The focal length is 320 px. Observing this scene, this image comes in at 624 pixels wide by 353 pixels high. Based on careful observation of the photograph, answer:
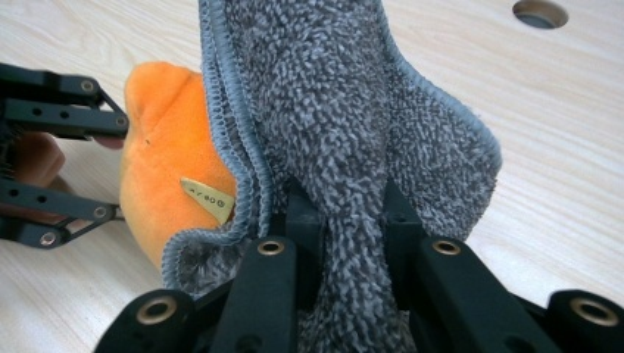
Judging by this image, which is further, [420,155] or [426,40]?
[426,40]

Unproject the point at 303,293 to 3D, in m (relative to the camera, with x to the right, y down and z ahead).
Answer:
(-0.002, 0.028, 0.076)

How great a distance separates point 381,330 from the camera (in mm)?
66

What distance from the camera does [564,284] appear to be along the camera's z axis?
0.610 feet

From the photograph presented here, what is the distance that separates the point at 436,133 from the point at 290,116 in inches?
2.11

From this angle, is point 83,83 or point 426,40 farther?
point 426,40

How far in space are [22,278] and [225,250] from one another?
197mm

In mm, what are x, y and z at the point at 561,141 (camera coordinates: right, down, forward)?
(186, -25, 236)

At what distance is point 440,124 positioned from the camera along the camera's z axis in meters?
0.109

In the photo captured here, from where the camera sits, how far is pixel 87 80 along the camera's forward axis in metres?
0.159

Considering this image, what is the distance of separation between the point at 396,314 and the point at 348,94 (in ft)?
0.180

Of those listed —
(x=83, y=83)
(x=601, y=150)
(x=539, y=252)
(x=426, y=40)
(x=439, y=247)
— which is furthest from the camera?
(x=426, y=40)

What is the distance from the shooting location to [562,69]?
0.897ft

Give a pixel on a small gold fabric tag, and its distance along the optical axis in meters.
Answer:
(208, 199), 0.101 meters

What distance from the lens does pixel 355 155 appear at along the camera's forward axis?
79mm

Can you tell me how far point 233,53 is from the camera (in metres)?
0.096

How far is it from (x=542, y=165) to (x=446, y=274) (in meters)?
0.216

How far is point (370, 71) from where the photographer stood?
3.65 inches
